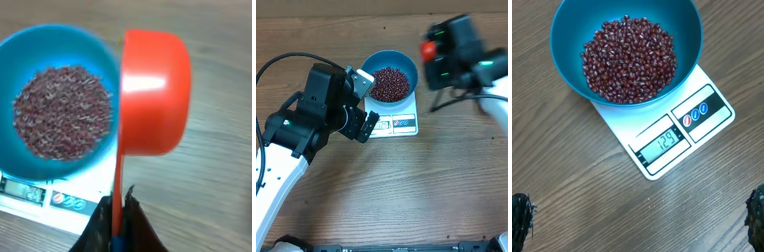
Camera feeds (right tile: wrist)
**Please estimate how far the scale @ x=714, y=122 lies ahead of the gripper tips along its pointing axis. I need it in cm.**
About 21.1 centimeters

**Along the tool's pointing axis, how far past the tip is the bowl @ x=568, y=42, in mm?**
About 222 millimeters

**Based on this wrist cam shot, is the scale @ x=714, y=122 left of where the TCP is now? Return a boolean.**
False

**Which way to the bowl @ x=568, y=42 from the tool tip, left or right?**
Left

